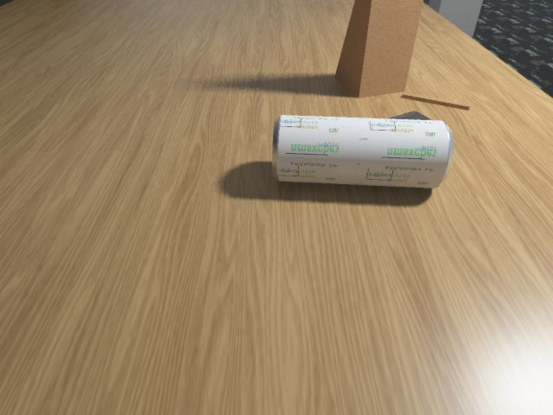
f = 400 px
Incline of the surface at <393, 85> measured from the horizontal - 90°
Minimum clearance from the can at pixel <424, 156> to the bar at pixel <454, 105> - 139 millimetres
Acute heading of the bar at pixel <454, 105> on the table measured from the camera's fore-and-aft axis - 62°
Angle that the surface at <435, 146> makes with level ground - 46°
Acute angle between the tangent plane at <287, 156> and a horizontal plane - 72°
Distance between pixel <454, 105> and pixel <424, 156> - 194 millimetres
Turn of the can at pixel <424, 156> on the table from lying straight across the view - 5°
